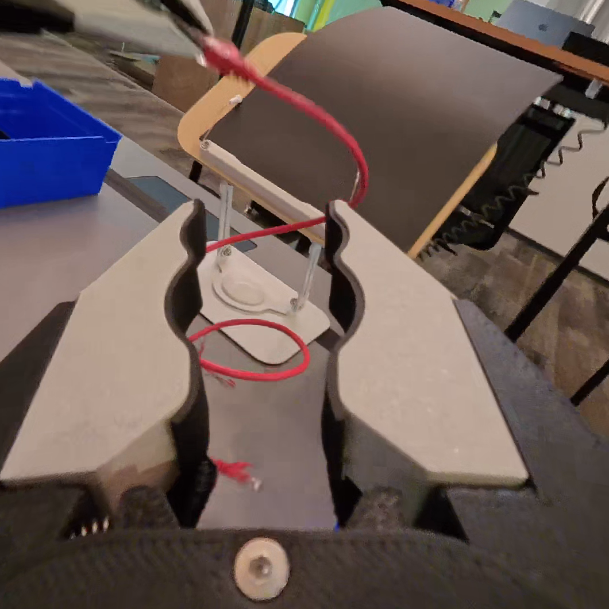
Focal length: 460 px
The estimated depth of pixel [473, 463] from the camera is 7.0 centimetres.
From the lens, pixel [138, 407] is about 7.1 centimetres away.
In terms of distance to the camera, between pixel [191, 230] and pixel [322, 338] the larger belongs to pixel [322, 338].
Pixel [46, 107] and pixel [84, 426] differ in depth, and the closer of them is pixel [84, 426].
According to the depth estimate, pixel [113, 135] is 63.9 centimetres from the camera.
